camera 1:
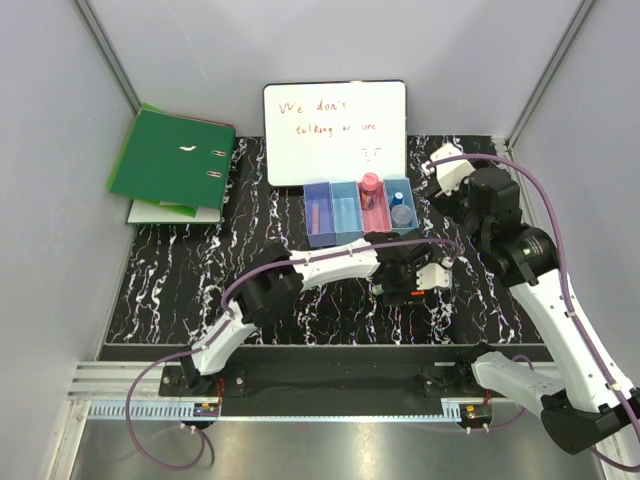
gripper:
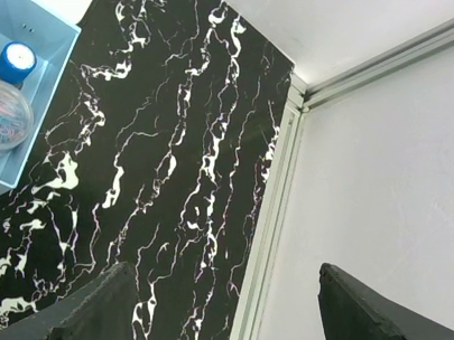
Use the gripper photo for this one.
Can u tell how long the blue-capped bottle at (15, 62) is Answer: 1.5 inches
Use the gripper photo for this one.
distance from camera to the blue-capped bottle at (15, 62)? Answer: 14.7 inches
